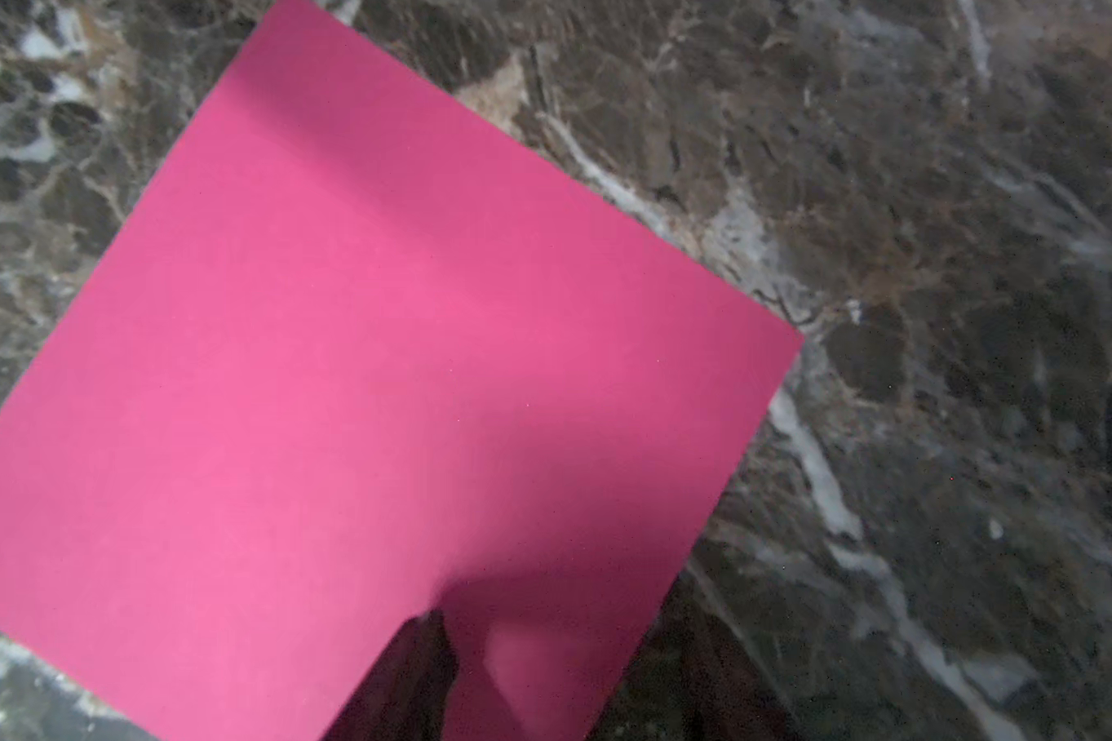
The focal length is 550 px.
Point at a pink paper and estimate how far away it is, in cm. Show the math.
Pixel: (387, 386)
Edges: (92, 276), (637, 642)
Span in pixels = sqrt((637 - 92)^2 + (642 - 276)^2) = 656 px
Actual span: about 11.9 cm
Depth = focal length * actual span / span in pixels = 550 * 11.9 / 656 = 10.0 cm
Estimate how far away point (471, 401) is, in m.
0.102
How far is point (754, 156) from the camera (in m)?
0.108
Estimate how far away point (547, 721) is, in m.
0.099
